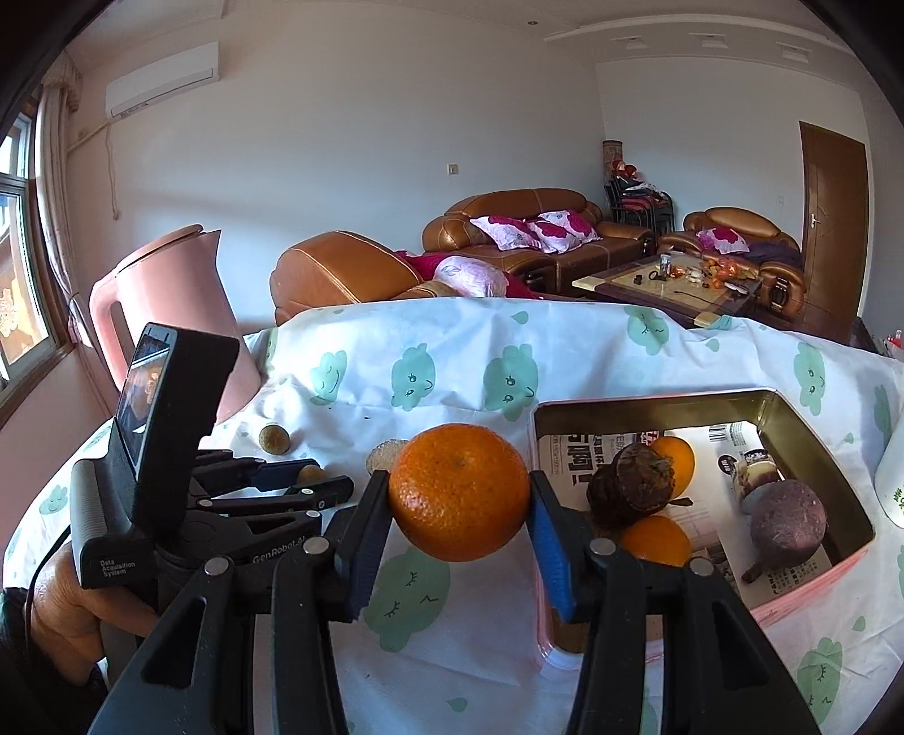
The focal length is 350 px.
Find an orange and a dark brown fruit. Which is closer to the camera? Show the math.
Orange: at (459, 488), depth ≈ 9.7 cm
Dark brown fruit: at (632, 488), depth ≈ 14.5 cm
Comparison: 9.7 < 14.5
Closer to the camera: orange
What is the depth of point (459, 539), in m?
0.093
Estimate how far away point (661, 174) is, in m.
3.002
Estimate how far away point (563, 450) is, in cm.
21.7
